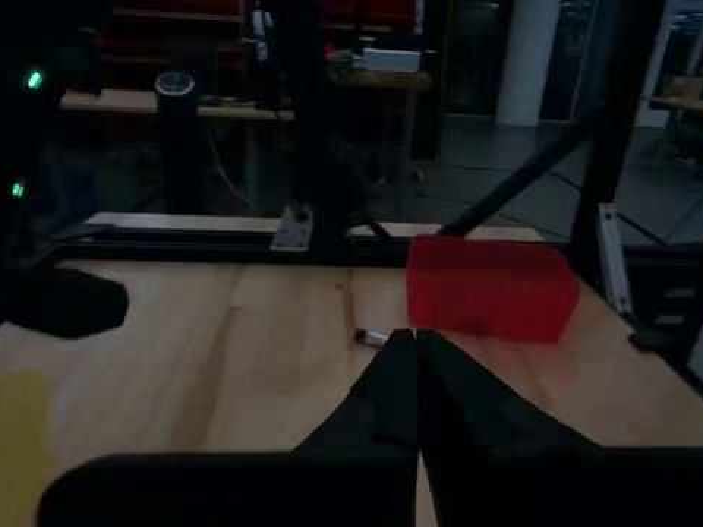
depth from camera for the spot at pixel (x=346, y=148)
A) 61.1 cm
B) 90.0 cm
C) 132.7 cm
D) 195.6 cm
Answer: A)
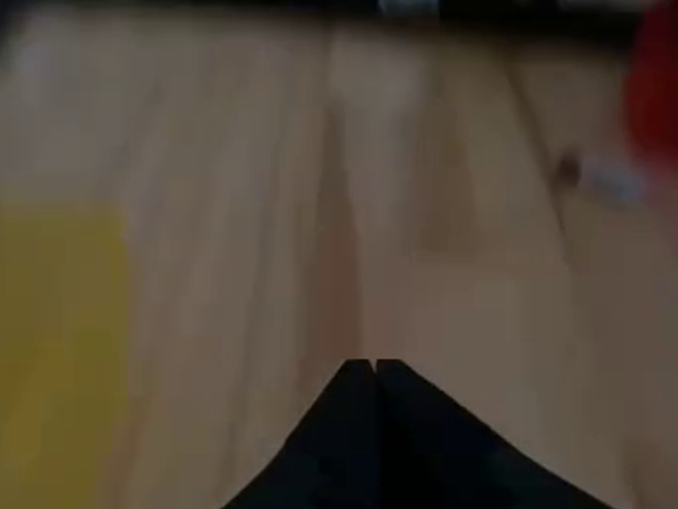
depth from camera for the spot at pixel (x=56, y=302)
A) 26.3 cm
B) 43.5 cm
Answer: A)
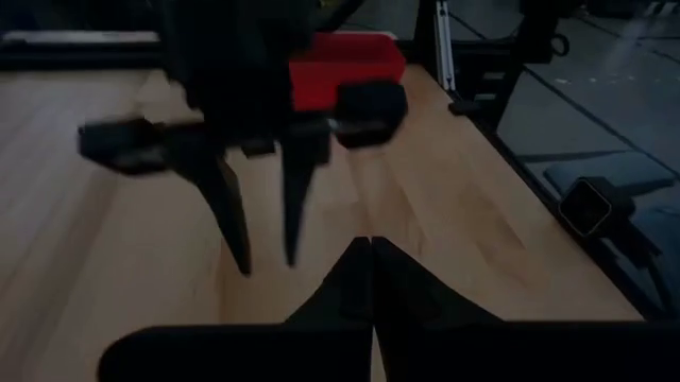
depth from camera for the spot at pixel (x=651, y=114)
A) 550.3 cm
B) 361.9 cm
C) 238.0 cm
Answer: C)
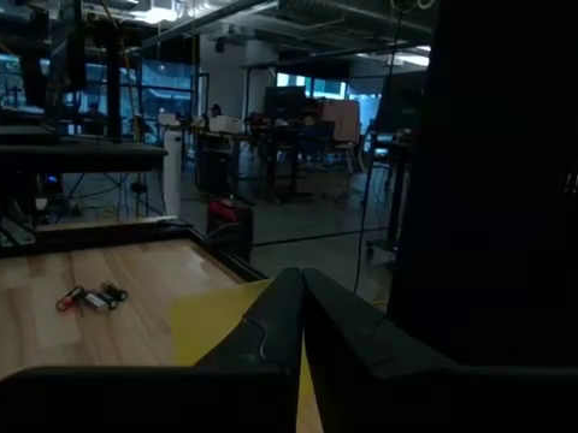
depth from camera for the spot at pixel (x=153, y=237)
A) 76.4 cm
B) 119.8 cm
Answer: A)
